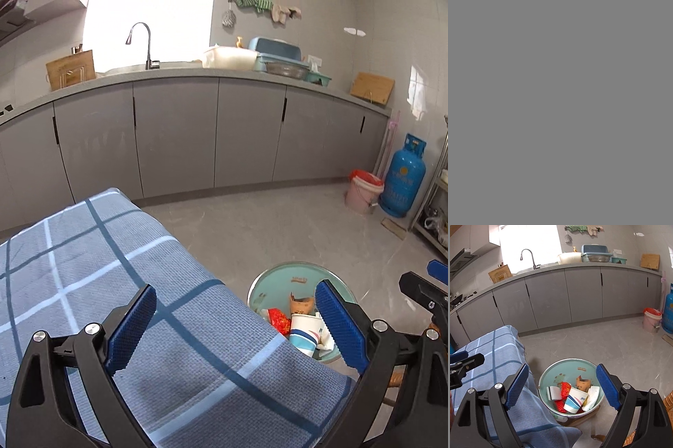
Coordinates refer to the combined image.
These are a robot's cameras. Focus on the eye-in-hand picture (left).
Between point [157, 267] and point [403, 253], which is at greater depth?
point [403, 253]
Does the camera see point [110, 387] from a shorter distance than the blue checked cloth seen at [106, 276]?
Yep
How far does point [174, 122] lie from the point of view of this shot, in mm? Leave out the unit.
959
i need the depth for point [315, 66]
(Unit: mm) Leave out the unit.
1094
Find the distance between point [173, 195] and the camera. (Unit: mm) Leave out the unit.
1229
